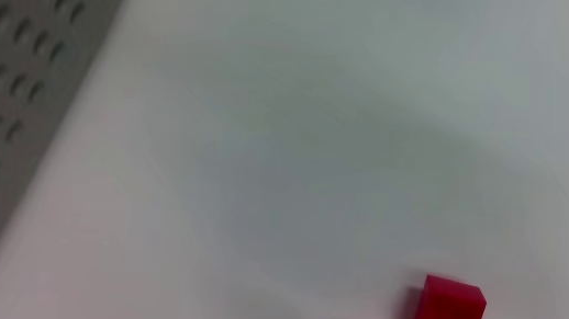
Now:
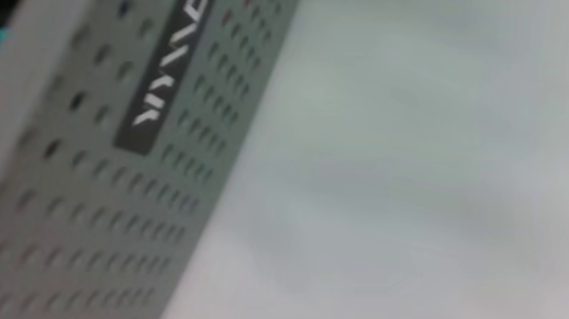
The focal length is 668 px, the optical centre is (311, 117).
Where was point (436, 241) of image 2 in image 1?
[390, 81]
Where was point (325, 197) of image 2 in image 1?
[253, 26]
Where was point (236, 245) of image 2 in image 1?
[136, 83]
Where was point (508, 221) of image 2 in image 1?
[475, 58]
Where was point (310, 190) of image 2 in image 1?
[233, 16]
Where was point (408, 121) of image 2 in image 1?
out of view
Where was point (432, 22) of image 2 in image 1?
out of view
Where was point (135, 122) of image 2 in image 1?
out of view
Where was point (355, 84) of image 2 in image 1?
out of view
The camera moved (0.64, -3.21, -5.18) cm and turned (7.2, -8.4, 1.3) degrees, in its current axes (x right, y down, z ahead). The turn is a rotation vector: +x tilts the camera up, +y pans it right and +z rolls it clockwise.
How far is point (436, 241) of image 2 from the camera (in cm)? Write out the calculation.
Match in image 1: (390, 81)
Lens distortion: small
Corrected for the turn = (390, 81) rotated by (-7.2, 8.4, -1.3) degrees = (492, 162)
Disparity in y = 162 − 241 = -79 px
Pixels from centre = 162 − 117 = 45 px
Depth = (focal length × move down − pixels from centre × move ahead) ÷ disparity = (668 × (-3.21) − 45 × (-5.18)) ÷ (-79) = (-2144.28 − (-233.1)) ÷ (-79) = -1911.18 ÷ (-79) = 24.2 cm
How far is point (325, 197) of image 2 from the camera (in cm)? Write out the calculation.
Match in image 1: (253, 26)
Lens distortion: small
Corrected for the turn = (253, 26) rotated by (-7.2, 8.4, -1.3) degrees = (350, 111)
Disparity in y = 111 − 197 = -86 px
Pixels from centre = 111 − 117 = -6 px
Depth = (focal length × move down − pixels from centre × move ahead) ÷ disparity = (668 × (-3.21) − (-6) × (-5.18)) ÷ (-86) = (-2144.28 − 31.08) ÷ (-86) = -2175.36 ÷ (-86) = 25.3 cm
